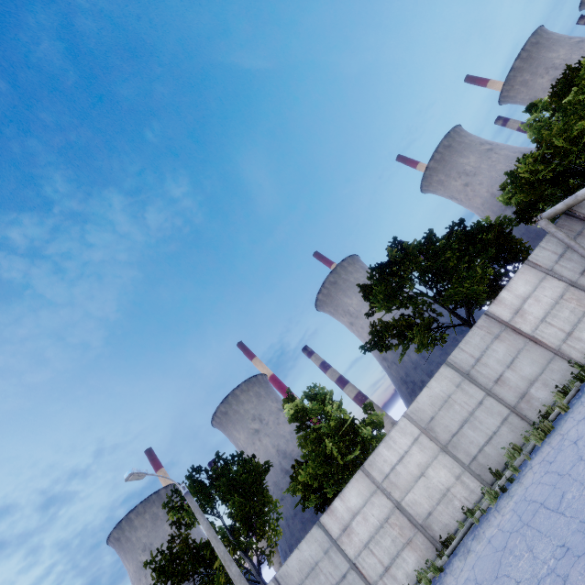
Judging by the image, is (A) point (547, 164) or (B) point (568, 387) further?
(A) point (547, 164)

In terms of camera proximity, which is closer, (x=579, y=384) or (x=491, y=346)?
(x=579, y=384)

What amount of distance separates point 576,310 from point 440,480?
8.80 m

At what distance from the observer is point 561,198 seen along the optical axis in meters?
17.0

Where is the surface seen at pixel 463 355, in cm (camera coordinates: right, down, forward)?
(749, 275, 1280)

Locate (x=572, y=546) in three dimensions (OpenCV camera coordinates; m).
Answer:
(5.82, 5.28, 6.07)

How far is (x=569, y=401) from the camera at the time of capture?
1032cm

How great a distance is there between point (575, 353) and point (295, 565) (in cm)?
1411

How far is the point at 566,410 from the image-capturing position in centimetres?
1005

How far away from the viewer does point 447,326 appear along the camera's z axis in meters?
16.8

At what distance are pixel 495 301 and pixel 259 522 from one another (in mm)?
18132

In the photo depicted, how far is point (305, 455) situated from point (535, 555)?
1292cm

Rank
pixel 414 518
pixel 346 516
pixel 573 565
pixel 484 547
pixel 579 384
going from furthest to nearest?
pixel 346 516, pixel 414 518, pixel 579 384, pixel 484 547, pixel 573 565

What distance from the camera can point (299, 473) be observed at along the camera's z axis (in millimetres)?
17680

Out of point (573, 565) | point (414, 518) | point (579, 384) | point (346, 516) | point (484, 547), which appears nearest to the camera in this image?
point (573, 565)

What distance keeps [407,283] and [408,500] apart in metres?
9.94

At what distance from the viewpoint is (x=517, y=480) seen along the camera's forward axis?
969 cm

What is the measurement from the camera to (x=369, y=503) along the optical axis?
473 inches

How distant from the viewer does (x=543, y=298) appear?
1246 cm

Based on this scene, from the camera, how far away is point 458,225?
55.8 feet

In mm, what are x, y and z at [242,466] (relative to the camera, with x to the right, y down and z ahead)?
(-3285, 11533, 19450)

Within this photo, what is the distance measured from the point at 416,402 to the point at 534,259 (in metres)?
8.17

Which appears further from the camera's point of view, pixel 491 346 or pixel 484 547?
pixel 491 346
